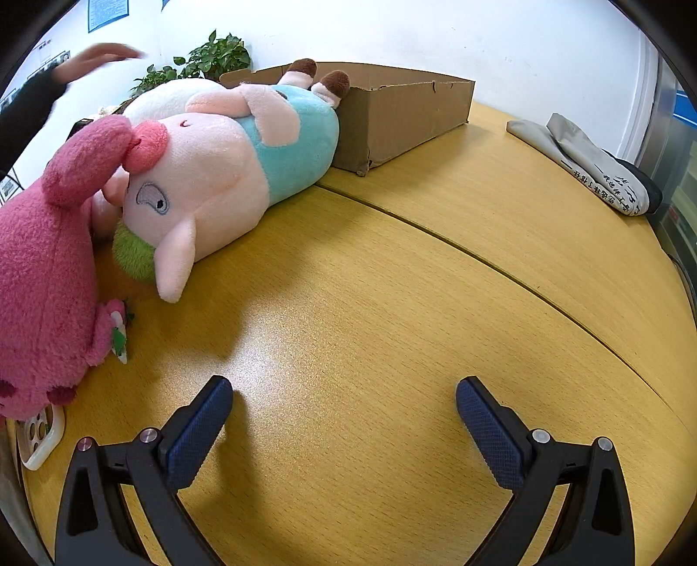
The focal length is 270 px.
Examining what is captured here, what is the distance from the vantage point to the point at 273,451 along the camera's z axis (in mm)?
95

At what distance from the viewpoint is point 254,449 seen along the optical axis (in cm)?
9.5

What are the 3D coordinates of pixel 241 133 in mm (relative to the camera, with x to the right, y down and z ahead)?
(-56, -90, 118)

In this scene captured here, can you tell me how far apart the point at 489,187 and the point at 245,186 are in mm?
222

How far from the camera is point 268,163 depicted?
14.4cm

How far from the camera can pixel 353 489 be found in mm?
86

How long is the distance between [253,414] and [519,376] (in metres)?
0.128

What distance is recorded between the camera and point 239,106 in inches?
4.57

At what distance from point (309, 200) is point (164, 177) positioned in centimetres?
11.7

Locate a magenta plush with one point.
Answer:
(44,270)

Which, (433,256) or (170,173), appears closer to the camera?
(170,173)

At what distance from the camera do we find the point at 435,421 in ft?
0.334

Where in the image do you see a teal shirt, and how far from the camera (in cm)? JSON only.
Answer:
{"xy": [303, 149], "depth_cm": 15.5}

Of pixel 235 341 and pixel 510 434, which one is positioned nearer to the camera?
pixel 510 434

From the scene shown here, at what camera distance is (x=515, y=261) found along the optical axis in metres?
0.160

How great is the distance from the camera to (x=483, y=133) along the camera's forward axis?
13.64 inches

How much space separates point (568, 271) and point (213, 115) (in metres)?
0.265

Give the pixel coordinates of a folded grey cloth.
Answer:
[584,161]

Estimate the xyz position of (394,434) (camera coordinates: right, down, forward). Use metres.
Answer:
(0.021, 0.055, 0.099)

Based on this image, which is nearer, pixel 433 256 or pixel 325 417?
pixel 325 417
